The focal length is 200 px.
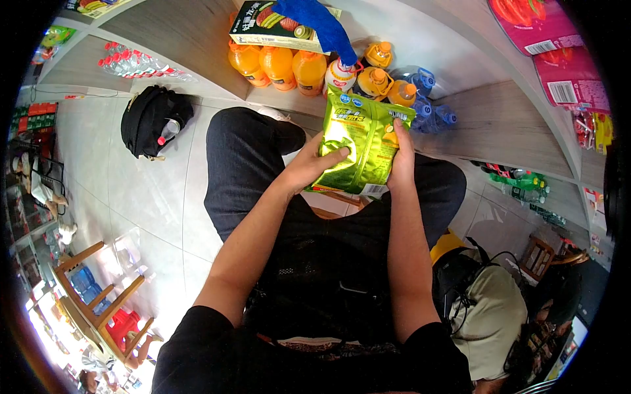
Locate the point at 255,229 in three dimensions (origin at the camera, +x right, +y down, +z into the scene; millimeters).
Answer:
(-92, 63, 313)

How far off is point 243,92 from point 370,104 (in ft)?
1.861

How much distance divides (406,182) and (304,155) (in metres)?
0.181

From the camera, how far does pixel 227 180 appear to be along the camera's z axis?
345mm

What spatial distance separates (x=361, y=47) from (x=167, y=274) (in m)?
1.561

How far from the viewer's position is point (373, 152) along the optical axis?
1.029 ft

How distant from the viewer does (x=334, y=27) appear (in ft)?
0.976

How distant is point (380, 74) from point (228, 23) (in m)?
0.417

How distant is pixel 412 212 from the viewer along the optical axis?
32.3cm

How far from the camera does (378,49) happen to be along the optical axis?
0.423 meters

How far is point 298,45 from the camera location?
13.91 inches

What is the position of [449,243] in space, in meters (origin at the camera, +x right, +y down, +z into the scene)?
(0.663, 0.257, 0.791)

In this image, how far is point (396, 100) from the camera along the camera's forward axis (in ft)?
1.605

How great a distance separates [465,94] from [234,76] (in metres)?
0.765

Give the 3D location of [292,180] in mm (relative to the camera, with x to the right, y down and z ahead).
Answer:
(-32, -17, 323)

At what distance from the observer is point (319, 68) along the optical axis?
1.526 ft

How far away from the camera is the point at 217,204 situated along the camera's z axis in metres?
0.356

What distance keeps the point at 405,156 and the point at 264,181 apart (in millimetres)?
251
